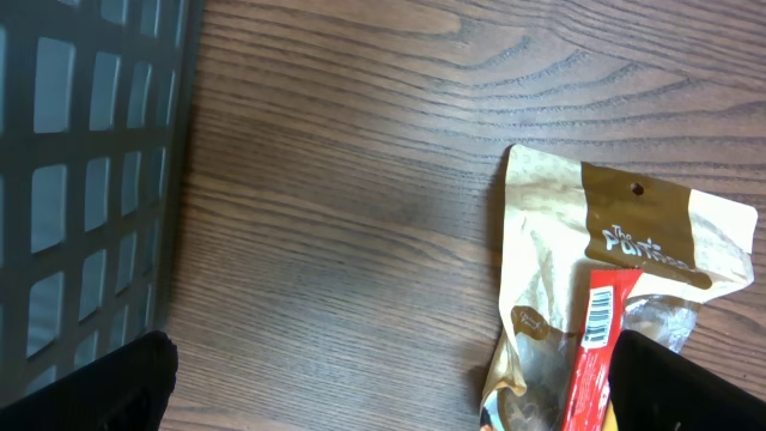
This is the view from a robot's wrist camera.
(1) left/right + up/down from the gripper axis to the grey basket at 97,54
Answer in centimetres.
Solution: 9.5 centimetres to the left / 6.5 centimetres up
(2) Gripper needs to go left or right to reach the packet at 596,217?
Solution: right
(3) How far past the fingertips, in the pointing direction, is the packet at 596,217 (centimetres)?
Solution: 12.3 centimetres
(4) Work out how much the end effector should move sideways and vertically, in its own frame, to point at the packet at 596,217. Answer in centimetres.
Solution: 11.9 centimetres to the right / 2.2 centimetres down
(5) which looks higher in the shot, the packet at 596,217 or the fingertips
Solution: the packet at 596,217
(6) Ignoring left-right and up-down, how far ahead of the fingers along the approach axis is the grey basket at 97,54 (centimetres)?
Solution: 6.8 centimetres
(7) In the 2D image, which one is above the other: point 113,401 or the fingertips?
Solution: the fingertips
